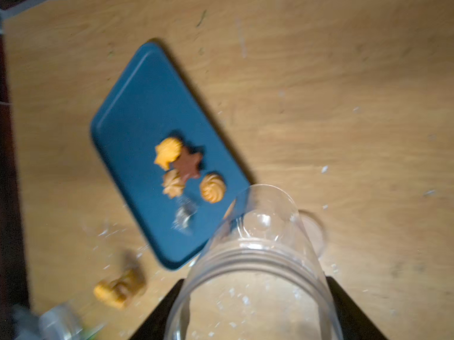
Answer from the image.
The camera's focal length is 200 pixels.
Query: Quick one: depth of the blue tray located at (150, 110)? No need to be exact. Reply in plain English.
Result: Looks like 337 mm.
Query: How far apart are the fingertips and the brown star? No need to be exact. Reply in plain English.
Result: About 239 mm straight-line.
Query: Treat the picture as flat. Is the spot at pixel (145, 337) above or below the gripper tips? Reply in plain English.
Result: In the picture, the spot at pixel (145, 337) is below the gripper tips.
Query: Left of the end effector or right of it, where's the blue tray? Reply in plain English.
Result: From what I can see, left.
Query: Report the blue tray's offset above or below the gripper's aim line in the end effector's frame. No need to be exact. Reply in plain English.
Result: About 31 mm up.
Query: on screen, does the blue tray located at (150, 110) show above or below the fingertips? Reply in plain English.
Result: The blue tray located at (150, 110) appears above the fingertips in the image.
